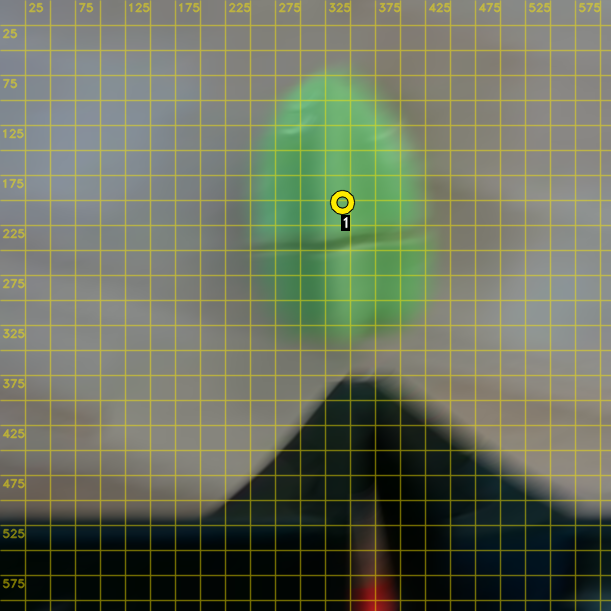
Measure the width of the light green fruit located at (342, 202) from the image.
49 mm.
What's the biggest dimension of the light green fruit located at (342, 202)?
75 mm.
